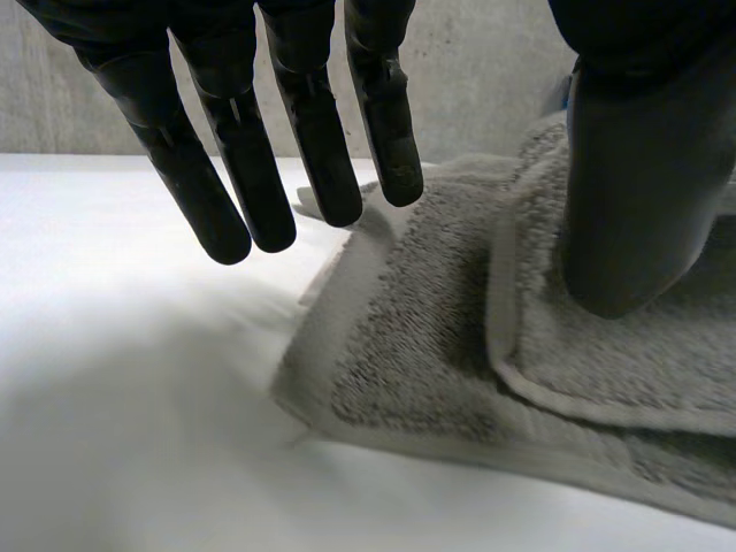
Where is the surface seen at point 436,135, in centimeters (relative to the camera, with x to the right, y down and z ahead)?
(14.7, -31.5, 98.2)

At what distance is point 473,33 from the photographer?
0.92m

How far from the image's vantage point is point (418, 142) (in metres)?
0.96

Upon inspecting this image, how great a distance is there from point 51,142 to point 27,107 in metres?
0.04

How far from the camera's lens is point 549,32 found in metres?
1.00

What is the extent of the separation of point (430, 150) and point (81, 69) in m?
0.66

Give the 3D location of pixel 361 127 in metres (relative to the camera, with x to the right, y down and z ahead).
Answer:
(-0.014, -0.288, 0.848)

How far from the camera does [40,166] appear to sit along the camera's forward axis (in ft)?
1.61

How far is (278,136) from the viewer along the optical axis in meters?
0.75

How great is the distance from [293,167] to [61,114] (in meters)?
0.30

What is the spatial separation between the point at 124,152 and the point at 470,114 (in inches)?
27.85

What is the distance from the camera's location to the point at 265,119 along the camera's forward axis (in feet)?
2.38

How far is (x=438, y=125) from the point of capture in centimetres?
97.5

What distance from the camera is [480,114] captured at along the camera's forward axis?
1010 millimetres

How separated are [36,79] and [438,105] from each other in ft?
2.30

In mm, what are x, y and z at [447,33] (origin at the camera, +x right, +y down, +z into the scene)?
(157, -491, 894)

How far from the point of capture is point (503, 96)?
40.21 inches

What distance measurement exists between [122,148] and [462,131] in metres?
0.69
